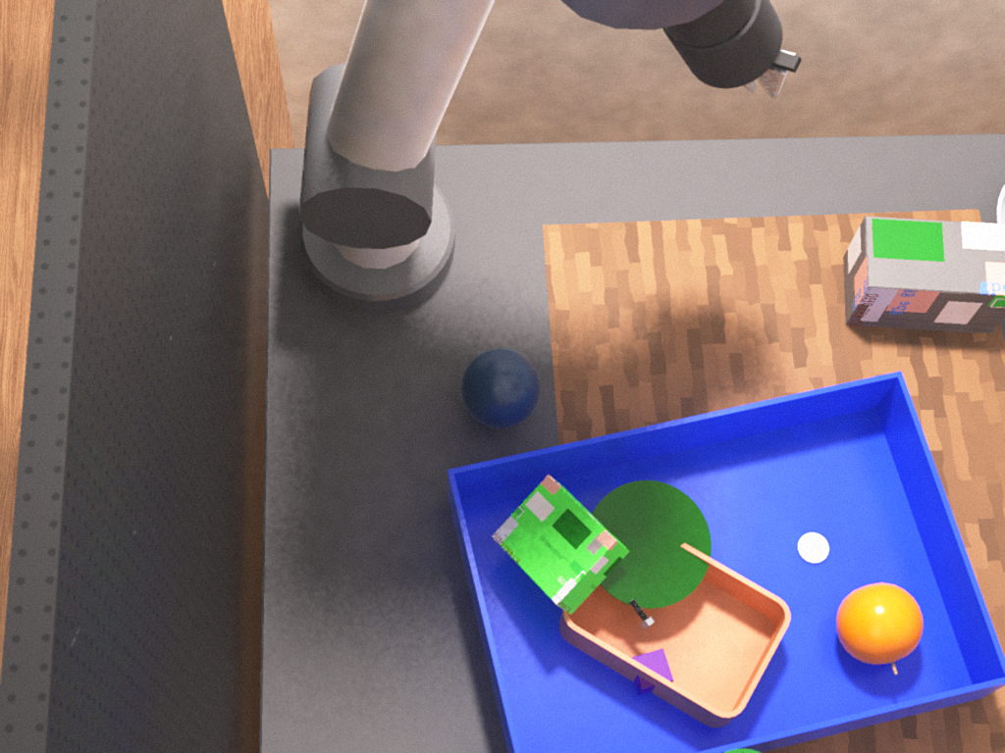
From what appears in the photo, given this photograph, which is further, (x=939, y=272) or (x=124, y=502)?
(x=939, y=272)

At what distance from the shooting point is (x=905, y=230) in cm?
129.2

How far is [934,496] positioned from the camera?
4.010ft

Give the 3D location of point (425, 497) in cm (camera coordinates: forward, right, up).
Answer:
(127.5, -6.4, -10.1)

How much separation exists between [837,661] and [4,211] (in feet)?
4.384

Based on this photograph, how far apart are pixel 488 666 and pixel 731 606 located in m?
0.204

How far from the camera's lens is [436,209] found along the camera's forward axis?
4.385 feet

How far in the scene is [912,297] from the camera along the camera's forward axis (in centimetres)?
128.6

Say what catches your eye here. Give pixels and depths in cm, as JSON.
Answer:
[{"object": "ball", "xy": [501, 387], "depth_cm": 124.4}, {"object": "box", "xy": [925, 275], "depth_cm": 127.7}]

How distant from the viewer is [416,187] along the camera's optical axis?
1.170 m

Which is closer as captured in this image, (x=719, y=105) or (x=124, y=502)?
(x=124, y=502)

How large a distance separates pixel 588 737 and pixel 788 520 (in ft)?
0.814

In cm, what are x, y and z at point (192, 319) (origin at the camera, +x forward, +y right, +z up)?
(101.3, -20.5, 3.8)

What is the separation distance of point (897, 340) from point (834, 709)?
1.090ft

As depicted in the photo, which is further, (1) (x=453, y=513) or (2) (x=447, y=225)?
(2) (x=447, y=225)

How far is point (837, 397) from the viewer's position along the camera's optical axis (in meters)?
1.260

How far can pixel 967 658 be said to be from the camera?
1.226 meters

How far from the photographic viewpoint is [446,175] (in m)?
1.389
